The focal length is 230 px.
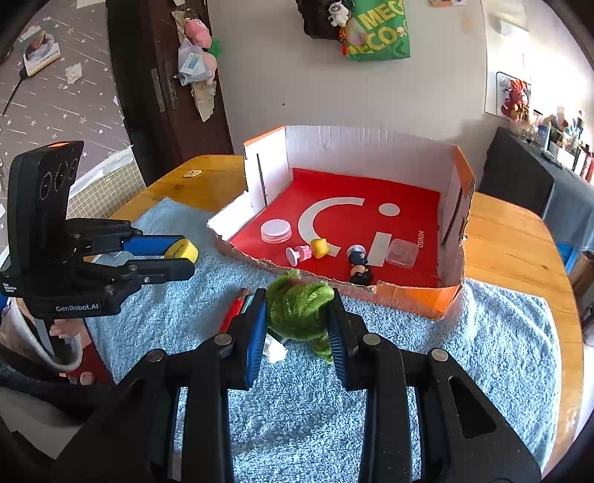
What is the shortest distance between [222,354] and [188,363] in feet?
0.045

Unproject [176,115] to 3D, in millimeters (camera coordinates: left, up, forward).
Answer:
(582, 597, 905)

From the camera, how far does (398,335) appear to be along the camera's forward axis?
0.586ft

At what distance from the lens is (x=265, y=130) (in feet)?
4.925

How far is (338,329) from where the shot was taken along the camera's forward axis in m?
0.085

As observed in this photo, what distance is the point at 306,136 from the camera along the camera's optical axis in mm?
350

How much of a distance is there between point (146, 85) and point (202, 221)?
3.325 feet

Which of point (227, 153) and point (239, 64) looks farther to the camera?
point (227, 153)

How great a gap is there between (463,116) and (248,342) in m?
1.346

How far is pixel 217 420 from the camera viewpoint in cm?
4.2

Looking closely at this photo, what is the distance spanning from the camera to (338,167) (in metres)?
0.358

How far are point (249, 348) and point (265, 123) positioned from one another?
1.631 m

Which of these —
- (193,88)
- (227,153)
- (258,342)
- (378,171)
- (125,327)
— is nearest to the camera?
(258,342)

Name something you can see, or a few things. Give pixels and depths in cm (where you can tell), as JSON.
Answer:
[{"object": "red spool", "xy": [232, 312]}, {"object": "yellow cap", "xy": [183, 249], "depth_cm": 16.8}]

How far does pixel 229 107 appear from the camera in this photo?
148.6 cm

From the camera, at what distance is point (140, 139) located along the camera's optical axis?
103.7 centimetres

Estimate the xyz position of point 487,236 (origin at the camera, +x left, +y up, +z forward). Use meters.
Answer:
(-0.294, 0.001, 0.258)
